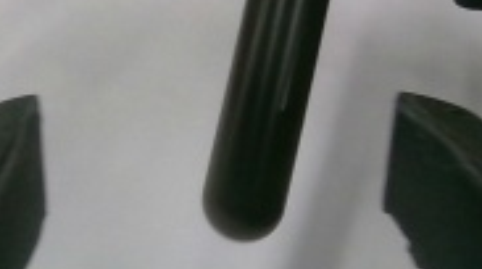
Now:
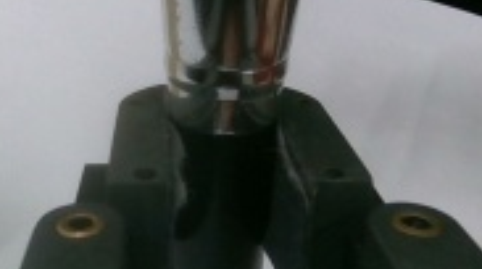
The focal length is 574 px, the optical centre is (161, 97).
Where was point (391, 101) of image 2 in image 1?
hidden
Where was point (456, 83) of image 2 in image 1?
out of view
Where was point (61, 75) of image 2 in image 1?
out of view
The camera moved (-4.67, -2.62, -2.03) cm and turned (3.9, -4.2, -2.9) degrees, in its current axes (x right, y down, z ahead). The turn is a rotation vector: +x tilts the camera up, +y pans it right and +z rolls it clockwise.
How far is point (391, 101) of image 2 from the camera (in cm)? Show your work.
Match in image 1: hidden, so can't triangulate
Depth by eye ~ 38.1 cm
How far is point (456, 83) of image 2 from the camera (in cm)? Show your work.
Match in image 1: out of view, so can't triangulate
Depth by eye ~ 41.1 cm
